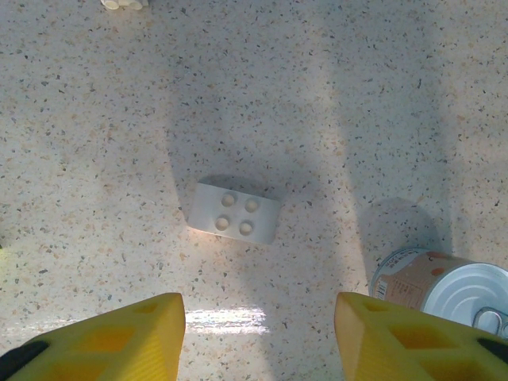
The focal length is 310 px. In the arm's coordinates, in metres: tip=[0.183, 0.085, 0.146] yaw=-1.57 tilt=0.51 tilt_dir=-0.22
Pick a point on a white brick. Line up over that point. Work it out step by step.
White brick: pixel (235, 213)
Going straight down, the gripper lands at: (235, 247)
Error right in the picture ≈ -0.001 m
Error up in the picture ≈ 0.026 m
Picture right, in the arm's axes = (cos(yaw), sin(yaw)) = (cos(-1.57), sin(-1.57)) = (0.001, -1.000)
Picture up, in the arm's axes = (-sin(yaw), cos(yaw)) = (1.000, 0.001)
Move = error right × picture right + error up × picture up = -0.001 × (0.001, -1.000) + 0.026 × (1.000, 0.001) = (0.026, 0.001) m
New position = tip + move = (0.183, 0.085) + (0.026, 0.001) = (0.209, 0.086) m
Length of the move = √(0.026² + 0.001²) = 0.026 m
Lined up before the move (within 0.02 m)? 0.026 ≥ 0.02, so no
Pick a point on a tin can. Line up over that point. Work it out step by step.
Tin can: pixel (444, 290)
Going straight down, the gripper lands at: (235, 247)
Error right in the picture ≈ 0.123 m
Error up in the picture ≈ -0.021 m
Picture right, in the arm's axes = (cos(yaw), sin(yaw)) = (cos(-1.57), sin(-1.57)) = (0.001, -1.000)
Picture up, in the arm's axes = (-sin(yaw), cos(yaw)) = (1.000, 0.001)
Move = error right × picture right + error up × picture up = 0.123 × (0.001, -1.000) + (-0.021) × (1.000, 0.001) = (-0.021, -0.123) m
New position = tip + move = (0.183, 0.085) + (-0.021, -0.123) = (0.162, -0.038) m
Length of the move = √((-0.021)² + (-0.123)²) = 0.125 m
Lined up before the move (within 0.02 m)? 0.125 ≥ 0.02, so no
